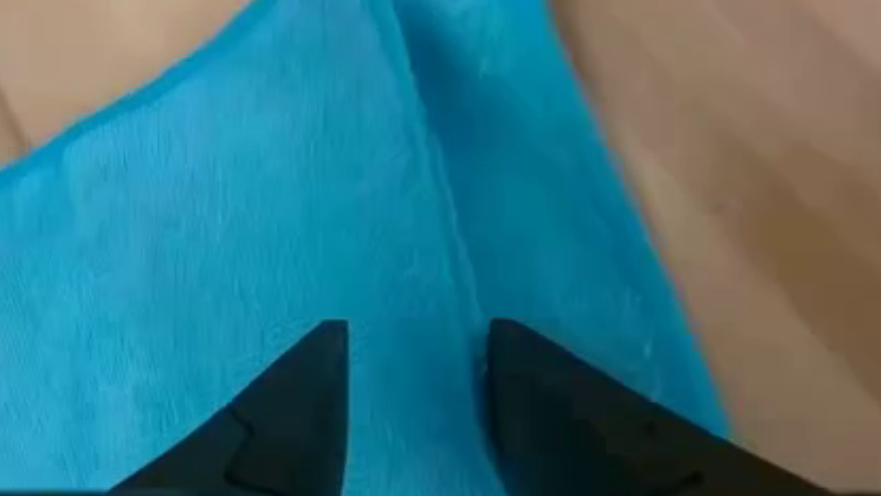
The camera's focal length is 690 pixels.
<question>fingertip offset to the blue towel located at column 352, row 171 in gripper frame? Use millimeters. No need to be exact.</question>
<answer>13 mm left, 21 mm up, 27 mm forward</answer>
